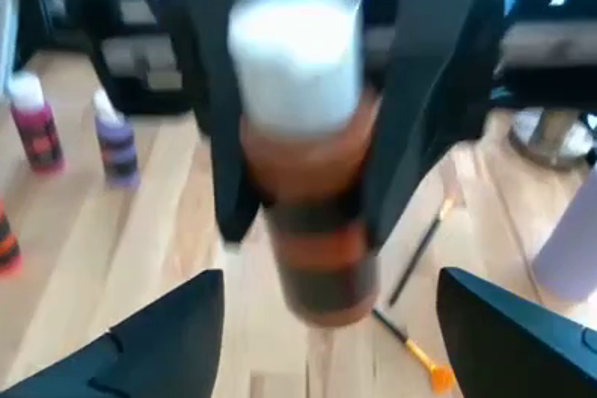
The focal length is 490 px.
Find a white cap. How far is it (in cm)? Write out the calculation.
Location: (293, 20)
Endpoints: (232, 57), (361, 57)
Span in the image = 361 - 232 = 129 px
Actual span ≈ 2.6 cm
Distance = focal length · actual span / span in the image = 490 · 2.6 / 129 = 9.9 cm
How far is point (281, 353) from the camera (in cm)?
39.8
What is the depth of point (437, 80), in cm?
12.5
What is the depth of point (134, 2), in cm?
17.3
